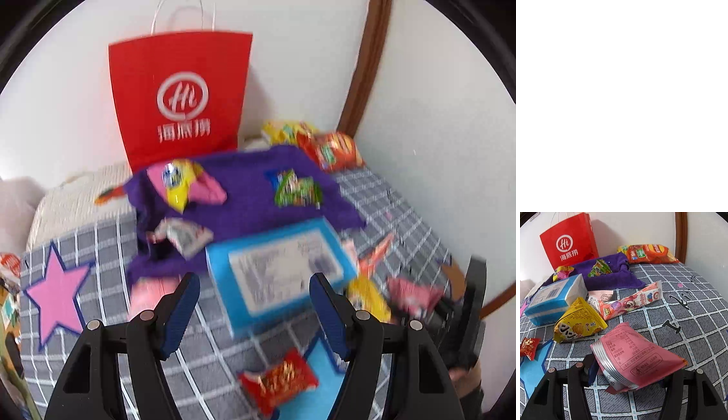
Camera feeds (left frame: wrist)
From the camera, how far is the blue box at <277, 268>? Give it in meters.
Approximately 0.194 meters.
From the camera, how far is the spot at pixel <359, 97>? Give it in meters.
Approximately 0.518 meters.
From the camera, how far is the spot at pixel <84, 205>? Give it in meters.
Approximately 0.281 meters.
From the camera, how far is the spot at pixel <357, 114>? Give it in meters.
Approximately 0.568 meters.
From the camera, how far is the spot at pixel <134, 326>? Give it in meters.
Approximately 0.060 meters.
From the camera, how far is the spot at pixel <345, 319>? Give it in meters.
Approximately 0.069 meters.
